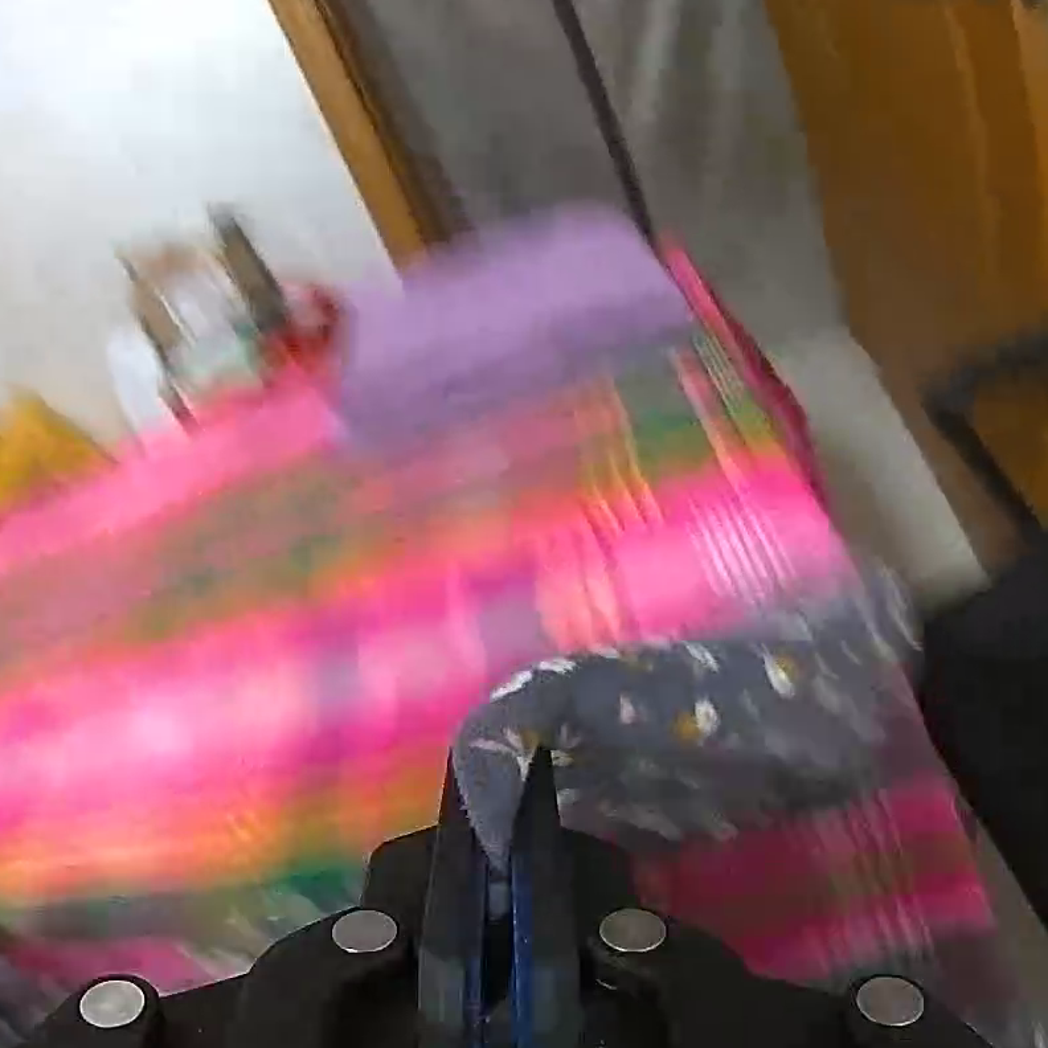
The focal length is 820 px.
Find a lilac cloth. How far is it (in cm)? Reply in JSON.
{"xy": [528, 305], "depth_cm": 48.1}
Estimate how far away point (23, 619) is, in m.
0.49
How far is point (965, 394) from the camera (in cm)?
54.9
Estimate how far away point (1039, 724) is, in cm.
48.4
